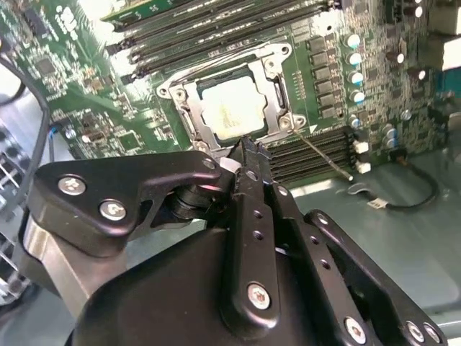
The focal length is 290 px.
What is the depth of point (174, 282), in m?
0.063
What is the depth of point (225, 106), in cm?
21.4
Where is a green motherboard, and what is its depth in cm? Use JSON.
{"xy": [72, 108], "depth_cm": 22.3}
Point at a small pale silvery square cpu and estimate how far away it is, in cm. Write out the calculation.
Position in the image: (232, 108)
Edges: (203, 118), (265, 98)
Size in pixels = √((265 − 203)² + (118 − 98)²) = 65 px
Real size ≈ 4.9 cm
Depth = focal length × real size / size in pixels = 290 × 4.9 / 65 = 21.9 cm
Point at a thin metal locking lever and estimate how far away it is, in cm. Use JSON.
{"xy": [320, 153], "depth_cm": 24.1}
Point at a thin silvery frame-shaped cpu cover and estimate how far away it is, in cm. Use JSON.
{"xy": [277, 90], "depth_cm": 20.9}
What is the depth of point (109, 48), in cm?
19.9
